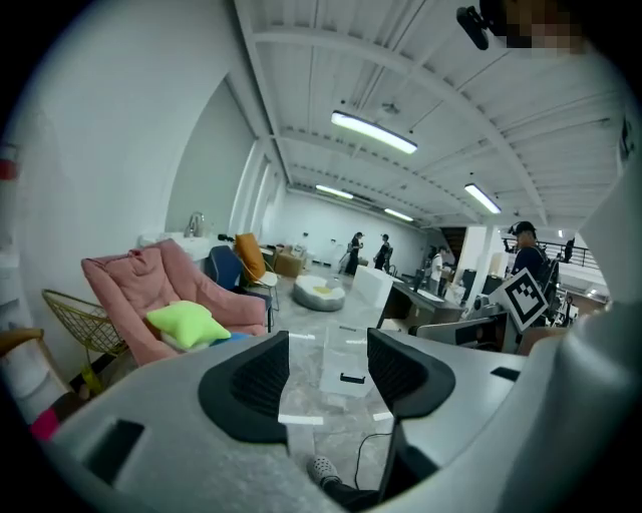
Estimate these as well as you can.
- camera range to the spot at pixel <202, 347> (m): 0.47
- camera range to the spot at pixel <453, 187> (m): 2.65
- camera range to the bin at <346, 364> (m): 0.96
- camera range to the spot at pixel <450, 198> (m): 2.99
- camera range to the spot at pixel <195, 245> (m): 0.93
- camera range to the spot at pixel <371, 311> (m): 2.64
